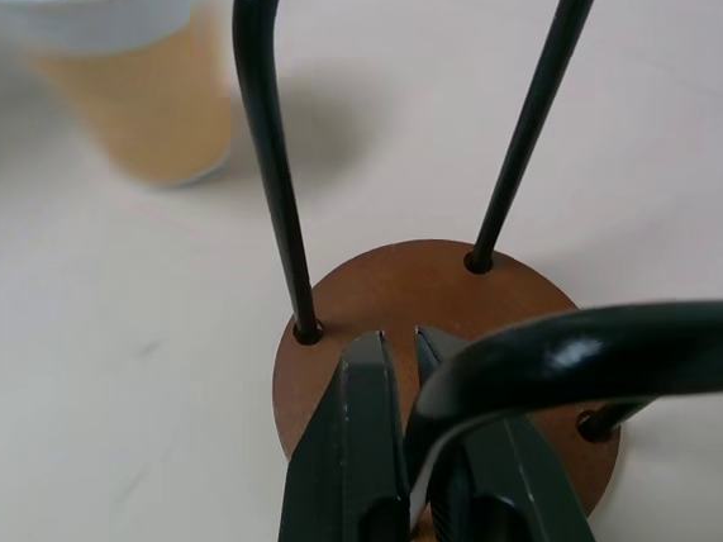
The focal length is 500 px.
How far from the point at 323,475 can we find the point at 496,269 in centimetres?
10.0

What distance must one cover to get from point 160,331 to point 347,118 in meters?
0.127

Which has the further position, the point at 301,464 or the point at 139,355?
the point at 139,355

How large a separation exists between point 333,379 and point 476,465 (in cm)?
2.4

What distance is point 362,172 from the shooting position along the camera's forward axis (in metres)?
0.213

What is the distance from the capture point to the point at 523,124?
110 millimetres

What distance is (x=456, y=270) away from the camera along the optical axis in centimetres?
14.5

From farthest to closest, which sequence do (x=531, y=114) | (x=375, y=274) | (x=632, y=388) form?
(x=375, y=274)
(x=531, y=114)
(x=632, y=388)

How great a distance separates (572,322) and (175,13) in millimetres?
156

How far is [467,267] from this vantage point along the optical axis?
14.6 centimetres

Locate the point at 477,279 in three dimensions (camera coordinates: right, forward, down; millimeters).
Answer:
(33, 144, 2)

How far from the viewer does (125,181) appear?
21.0 cm

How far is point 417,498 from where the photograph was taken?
0.068 meters

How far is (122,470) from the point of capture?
14.5 centimetres

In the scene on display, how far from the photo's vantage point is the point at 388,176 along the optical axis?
0.691ft

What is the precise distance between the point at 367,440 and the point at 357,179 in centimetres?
15.9

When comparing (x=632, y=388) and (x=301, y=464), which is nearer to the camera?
(x=632, y=388)

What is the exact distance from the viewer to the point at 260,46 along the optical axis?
68 millimetres

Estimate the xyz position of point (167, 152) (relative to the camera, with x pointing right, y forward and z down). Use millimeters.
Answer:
(-75, 190, -46)

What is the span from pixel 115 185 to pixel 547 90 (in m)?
0.179

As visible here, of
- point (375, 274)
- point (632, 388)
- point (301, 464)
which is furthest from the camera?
point (375, 274)

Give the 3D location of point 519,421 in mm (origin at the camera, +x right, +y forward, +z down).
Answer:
(22, 69, 21)
